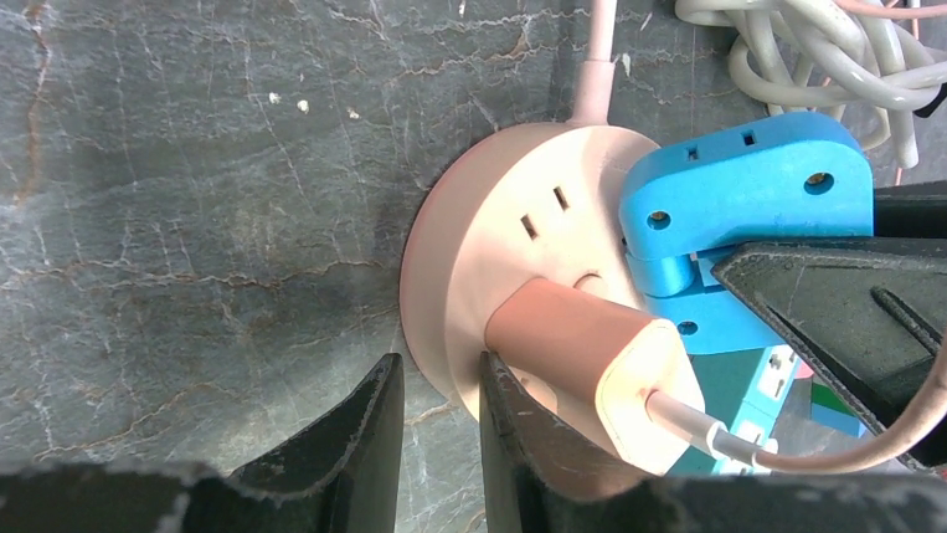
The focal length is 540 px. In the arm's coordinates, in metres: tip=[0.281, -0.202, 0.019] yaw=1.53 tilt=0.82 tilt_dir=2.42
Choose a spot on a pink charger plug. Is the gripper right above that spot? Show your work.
Pink charger plug: pixel (582, 360)
Spot straight below the gripper: (438, 366)
Error right in the picture ≈ 0.010 m
Error up in the picture ≈ 0.013 m
Picture right, in the arm's axes = (cos(yaw), sin(yaw)) = (cos(1.53), sin(1.53)) = (0.041, 0.999)
Picture up, in the arm's axes = (-sin(yaw), cos(yaw)) = (-0.999, 0.041)
Move = error right × picture right + error up × picture up = 0.010 × (0.041, 0.999) + 0.013 × (-0.999, 0.041) = (-0.013, 0.011) m
Goal = tip + move = (0.281, -0.202) + (-0.013, 0.011) = (0.268, -0.191) m
Distance to move = √((-0.013)² + 0.011²) = 0.017 m
Lined up (within 0.02 m)? 0.017 < 0.02, so yes
